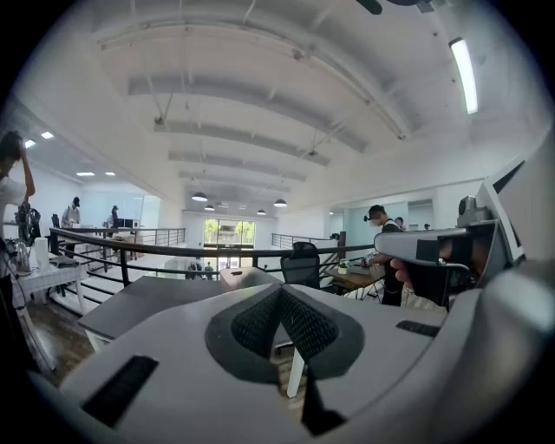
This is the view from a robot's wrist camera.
distance from the basket at (244, 276) to pixel (272, 133) (m):
3.52
greater camera distance (pixel (272, 133), the basket at (244, 276)):
pixel (272, 133)
distance between pixel (251, 243) and pixel (287, 150) (m):
5.12
viewer distance to pixel (251, 243) (m):
7.04
which nearer pixel (193, 147) vs pixel (303, 133):
pixel (303, 133)
farther of pixel (287, 150) and pixel (336, 123):
pixel (287, 150)
measured depth of pixel (337, 282) (m):
1.28
